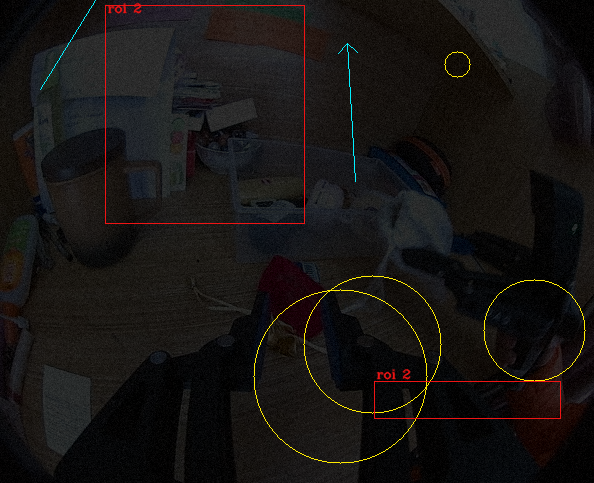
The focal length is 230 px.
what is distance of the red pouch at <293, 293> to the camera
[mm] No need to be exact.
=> approximately 176 millimetres
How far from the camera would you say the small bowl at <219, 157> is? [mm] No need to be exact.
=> approximately 294 millimetres
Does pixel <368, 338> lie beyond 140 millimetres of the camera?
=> no
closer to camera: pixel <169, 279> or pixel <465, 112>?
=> pixel <169, 279>
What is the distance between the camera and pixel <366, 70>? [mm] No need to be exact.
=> approximately 355 millimetres
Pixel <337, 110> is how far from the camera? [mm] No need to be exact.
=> approximately 411 millimetres
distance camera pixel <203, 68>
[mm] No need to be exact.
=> approximately 266 millimetres
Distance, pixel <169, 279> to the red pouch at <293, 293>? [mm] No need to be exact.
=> approximately 119 millimetres
